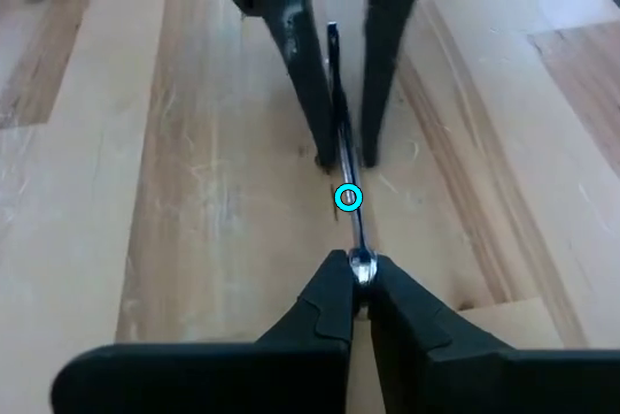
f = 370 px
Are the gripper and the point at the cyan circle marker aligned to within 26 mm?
Yep
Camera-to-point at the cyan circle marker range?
133 mm from the camera.
